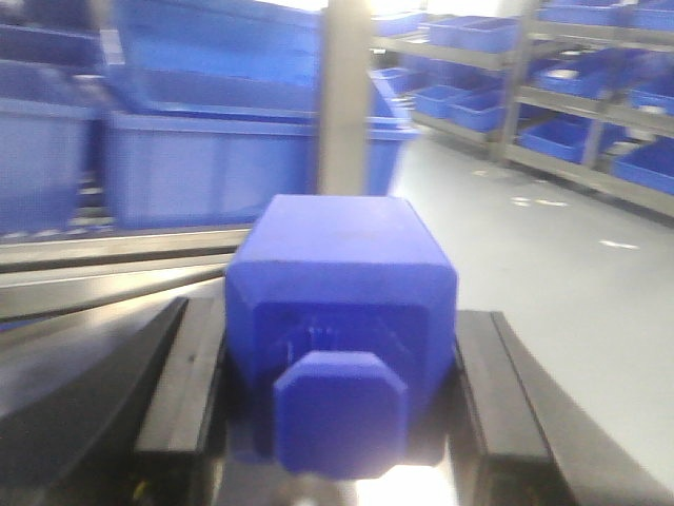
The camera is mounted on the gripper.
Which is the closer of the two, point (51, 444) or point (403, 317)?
Looks like point (51, 444).

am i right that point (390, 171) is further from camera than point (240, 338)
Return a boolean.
true

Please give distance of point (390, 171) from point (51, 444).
Looks like 79.1 centimeters.

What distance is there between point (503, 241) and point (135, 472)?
About 251.5 centimeters apart.

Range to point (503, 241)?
Around 243.4 centimeters.

